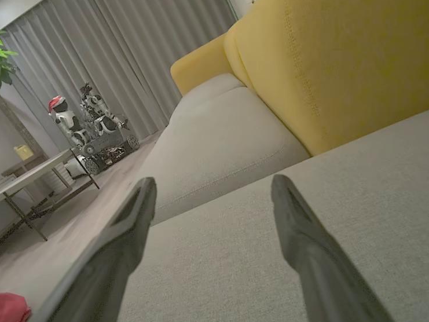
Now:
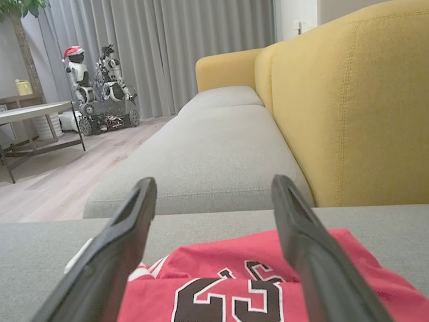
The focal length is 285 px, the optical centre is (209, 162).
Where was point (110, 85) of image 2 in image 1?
[100, 120]
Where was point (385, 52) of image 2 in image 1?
out of view
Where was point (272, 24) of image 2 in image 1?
[228, 6]
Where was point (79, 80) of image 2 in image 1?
[70, 127]
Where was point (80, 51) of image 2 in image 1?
[61, 100]
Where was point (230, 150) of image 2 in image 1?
[220, 138]
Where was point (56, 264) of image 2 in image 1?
hidden
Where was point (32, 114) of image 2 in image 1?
[40, 172]
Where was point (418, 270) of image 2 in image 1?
[394, 179]
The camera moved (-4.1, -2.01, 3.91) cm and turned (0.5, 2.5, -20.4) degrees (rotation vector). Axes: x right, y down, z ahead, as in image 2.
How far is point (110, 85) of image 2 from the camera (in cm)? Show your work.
Match in image 1: (100, 120)
Lens distortion: small
Corrected for the turn = (100, 120) rotated by (-0.5, -2.5, 20.4) degrees = (108, 84)
Parallax in x = 108 - 110 = -2 px, too small to triangulate
Depth by eye: about 339.0 cm
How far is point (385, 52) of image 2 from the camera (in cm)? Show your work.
Match in image 1: out of view, so can't triangulate
Depth by eye: about 46.5 cm
